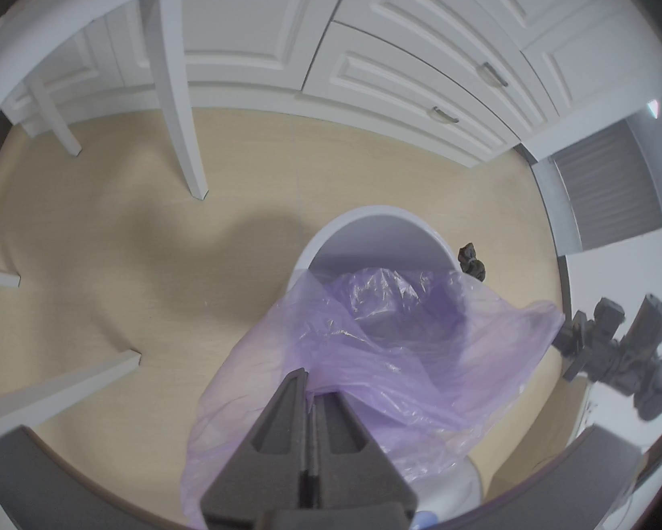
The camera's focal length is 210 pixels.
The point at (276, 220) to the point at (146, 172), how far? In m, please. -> Approximately 0.298 m
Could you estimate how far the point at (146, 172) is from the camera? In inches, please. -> Approximately 12.1 in
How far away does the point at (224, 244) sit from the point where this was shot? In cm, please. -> Approximately 35.4 cm
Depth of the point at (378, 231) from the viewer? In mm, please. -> Approximately 237 mm
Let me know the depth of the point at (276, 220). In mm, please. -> Approximately 404 mm
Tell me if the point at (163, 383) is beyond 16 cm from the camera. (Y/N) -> Y
